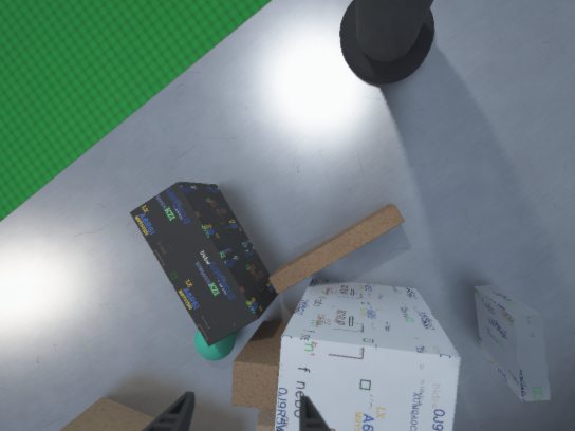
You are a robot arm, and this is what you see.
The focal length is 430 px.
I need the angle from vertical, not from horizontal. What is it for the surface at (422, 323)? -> Approx. 0°
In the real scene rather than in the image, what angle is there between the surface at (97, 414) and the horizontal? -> Approx. 90°
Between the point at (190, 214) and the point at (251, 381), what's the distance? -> Approx. 147 mm
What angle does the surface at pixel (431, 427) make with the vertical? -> Approx. 90°
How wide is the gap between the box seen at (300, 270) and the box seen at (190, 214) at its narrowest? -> Approx. 13 mm
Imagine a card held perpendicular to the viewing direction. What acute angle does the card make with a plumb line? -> Approx. 81°
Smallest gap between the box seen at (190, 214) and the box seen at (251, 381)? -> Approx. 18 mm
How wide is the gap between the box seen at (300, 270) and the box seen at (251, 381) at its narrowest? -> Approx. 45 mm
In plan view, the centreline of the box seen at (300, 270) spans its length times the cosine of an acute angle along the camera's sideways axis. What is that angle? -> Approx. 31°
